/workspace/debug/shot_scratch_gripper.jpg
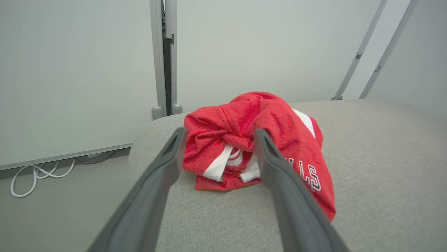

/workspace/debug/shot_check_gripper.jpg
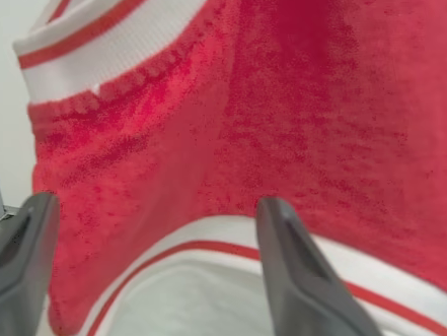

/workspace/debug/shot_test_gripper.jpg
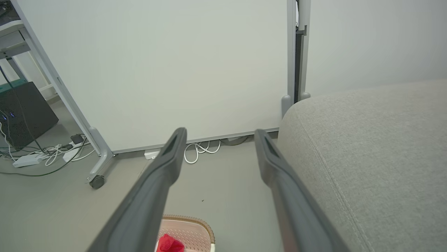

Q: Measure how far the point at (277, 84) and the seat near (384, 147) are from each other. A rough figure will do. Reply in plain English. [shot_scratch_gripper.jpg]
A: roughly 541 mm
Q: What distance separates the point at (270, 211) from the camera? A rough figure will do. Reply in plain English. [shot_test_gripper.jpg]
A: Its depth is about 562 mm.
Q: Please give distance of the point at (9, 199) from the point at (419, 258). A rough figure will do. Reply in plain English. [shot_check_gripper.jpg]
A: Roughly 945 mm in a straight line.
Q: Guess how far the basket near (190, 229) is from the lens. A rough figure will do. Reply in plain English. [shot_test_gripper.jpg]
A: About 444 mm.
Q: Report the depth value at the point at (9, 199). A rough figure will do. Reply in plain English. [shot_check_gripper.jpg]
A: Close to 950 mm.
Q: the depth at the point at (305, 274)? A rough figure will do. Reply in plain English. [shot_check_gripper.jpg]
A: I'd say 85 mm.
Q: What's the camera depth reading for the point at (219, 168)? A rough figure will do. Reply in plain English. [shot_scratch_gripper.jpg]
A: Approximately 215 mm.
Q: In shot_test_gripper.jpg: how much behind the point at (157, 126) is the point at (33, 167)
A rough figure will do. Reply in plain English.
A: Around 268 mm deeper.
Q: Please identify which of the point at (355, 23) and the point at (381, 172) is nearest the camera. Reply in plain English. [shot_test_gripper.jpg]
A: It's the point at (381, 172).
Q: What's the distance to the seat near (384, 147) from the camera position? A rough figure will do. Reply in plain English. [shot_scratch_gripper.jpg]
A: 372 mm.
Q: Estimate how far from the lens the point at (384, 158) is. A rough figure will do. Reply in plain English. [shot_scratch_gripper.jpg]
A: The camera is 336 mm from the point at (384, 158).
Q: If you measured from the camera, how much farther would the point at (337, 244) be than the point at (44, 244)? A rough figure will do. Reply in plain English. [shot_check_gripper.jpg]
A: Approximately 54 mm.
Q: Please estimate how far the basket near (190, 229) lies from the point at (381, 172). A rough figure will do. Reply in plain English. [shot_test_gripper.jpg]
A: 429 mm or so.
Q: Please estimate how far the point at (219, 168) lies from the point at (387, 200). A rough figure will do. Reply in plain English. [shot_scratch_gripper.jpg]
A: 270 mm
